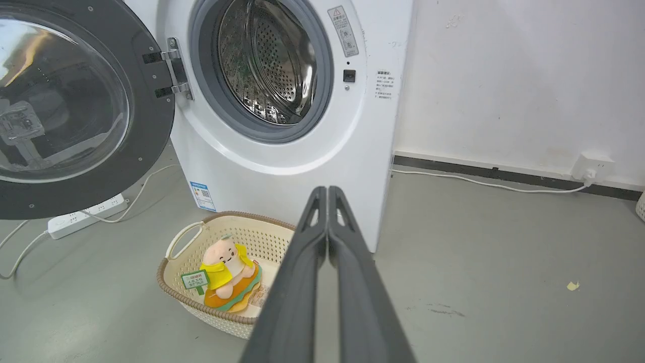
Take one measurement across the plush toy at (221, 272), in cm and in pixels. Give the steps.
Physical span ≈ 13.6 cm
Opposite edges: (202, 260), (252, 291)
Apparent span = √((252 − 202)² + (291 − 260)²) = 59 px
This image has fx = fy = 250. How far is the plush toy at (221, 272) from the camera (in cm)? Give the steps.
Depth = focal length × physical span / apparent span = 250 × 13.6 / 59 = 57.6 cm
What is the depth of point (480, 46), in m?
0.782
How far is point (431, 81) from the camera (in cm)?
89.1
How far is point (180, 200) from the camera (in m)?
0.948
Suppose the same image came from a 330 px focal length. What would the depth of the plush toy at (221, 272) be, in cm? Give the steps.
Depth = focal length × physical span / apparent span = 330 × 13.6 / 59 = 76.1 cm
